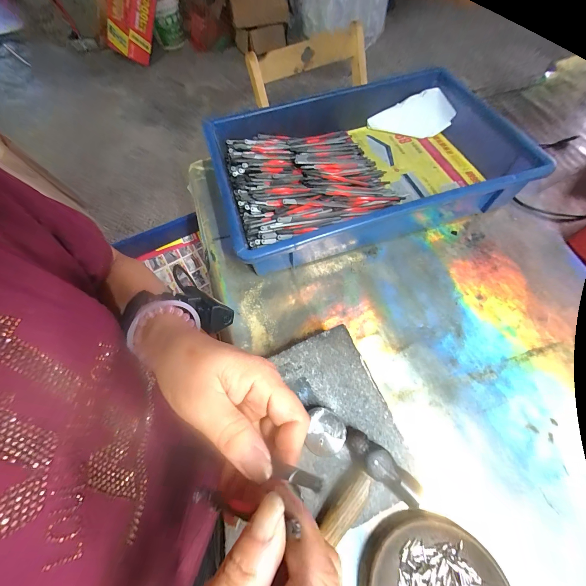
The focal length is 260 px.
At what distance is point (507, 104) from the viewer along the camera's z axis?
0.565 meters

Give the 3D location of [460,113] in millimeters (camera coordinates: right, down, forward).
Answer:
(284, -304, 445)

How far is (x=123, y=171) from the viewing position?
1.410 meters

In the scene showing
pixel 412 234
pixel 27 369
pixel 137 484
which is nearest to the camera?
pixel 27 369

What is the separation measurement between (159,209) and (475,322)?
1.324 meters

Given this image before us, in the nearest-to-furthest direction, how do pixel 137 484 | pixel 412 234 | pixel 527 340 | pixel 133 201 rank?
1. pixel 137 484
2. pixel 527 340
3. pixel 412 234
4. pixel 133 201

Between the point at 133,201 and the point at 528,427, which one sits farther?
the point at 133,201

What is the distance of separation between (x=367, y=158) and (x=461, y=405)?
394 millimetres

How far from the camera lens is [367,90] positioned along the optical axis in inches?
18.38

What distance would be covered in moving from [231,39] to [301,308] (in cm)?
247.0

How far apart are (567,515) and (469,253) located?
0.948 ft

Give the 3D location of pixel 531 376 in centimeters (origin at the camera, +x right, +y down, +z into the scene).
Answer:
(26.9, 9.5, 29.5)

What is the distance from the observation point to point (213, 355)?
17.2 cm

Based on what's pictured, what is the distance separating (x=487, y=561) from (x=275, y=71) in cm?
108.4

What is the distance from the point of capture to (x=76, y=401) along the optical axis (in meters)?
0.182

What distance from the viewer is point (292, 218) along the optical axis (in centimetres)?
35.0

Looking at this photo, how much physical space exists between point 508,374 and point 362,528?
0.745 ft

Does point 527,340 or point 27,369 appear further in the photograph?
point 527,340

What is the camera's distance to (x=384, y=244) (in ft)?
1.270

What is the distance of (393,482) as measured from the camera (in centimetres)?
19.8

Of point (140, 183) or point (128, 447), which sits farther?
point (140, 183)

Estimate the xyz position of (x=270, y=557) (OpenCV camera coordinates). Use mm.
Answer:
(-9, 111, 109)

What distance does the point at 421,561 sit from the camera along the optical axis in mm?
227
